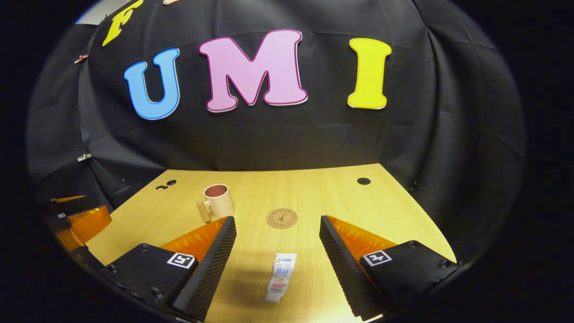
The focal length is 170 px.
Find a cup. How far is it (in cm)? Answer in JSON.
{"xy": [219, 203], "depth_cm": 35.7}
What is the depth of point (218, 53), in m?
0.423
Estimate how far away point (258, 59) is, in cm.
42.8
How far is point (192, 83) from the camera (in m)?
0.475
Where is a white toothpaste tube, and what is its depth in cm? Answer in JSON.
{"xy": [284, 262], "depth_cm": 25.4}
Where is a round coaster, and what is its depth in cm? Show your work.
Location: (282, 218)
Opposite edges: (266, 218), (297, 218)
Apparent span = 297 - 266 = 31 px
Physical span ≈ 7.2 cm
Distance = focal length · physical span / apparent span = 170 · 7.2 / 31 = 39.5 cm
